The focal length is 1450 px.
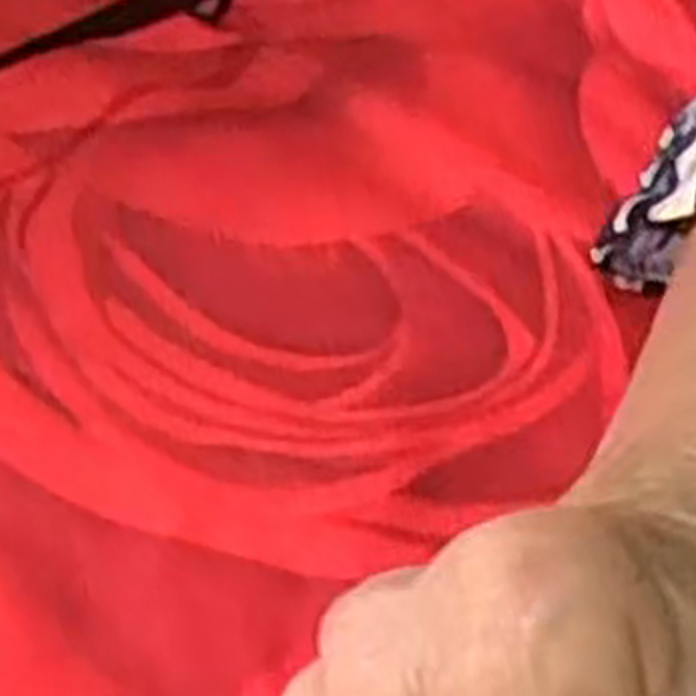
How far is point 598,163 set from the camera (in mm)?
399

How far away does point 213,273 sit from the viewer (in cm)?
35.2

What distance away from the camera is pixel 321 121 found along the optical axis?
39.5 cm

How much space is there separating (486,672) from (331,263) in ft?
0.658

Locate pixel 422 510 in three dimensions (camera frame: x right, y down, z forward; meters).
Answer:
(0.015, 0.034, 0.308)

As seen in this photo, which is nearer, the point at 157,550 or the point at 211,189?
the point at 157,550

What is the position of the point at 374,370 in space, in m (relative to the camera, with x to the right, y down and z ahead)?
(0.006, 0.005, 0.335)

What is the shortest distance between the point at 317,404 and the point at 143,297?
5.1cm

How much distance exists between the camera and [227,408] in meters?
0.323

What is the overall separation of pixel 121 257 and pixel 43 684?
0.121 meters

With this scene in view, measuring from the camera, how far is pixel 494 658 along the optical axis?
169 mm

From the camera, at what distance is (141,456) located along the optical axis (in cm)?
30.9

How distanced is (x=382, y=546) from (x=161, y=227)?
107mm

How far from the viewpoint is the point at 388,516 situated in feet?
1.000

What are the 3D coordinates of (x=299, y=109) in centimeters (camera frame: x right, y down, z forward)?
(-1.3, -6.4, 39.7)

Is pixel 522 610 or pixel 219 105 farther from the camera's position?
pixel 219 105

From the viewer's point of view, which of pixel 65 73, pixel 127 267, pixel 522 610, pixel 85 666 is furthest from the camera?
pixel 65 73

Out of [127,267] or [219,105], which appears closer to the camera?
[127,267]

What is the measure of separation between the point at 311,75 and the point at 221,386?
0.117 m

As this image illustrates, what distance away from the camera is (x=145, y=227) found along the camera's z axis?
0.360m

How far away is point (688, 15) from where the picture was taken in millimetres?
451

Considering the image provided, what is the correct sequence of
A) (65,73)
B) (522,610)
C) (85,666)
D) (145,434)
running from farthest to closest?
(65,73) > (145,434) > (85,666) > (522,610)
